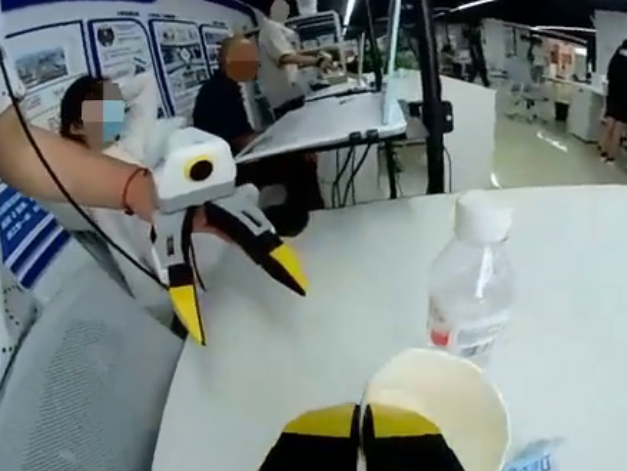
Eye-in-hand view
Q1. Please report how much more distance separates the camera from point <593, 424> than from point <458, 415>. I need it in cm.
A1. approximately 3.5 centimeters

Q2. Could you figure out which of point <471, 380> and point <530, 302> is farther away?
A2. point <530, 302>

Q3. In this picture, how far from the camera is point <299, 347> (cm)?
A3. approximately 30.6 centimeters

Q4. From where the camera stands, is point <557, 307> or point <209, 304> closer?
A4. point <557, 307>

